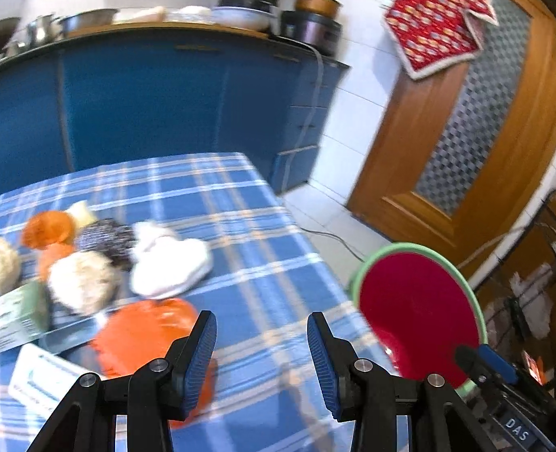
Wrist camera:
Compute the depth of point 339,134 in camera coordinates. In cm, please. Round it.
Around 132 cm.
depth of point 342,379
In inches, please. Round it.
It's roughly 3 in from the lens.
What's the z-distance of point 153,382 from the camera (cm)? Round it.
6 cm from the camera.
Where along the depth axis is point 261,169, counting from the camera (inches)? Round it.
44 in from the camera.
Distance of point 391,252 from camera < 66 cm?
Yes.
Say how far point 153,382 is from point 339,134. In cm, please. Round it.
144 cm
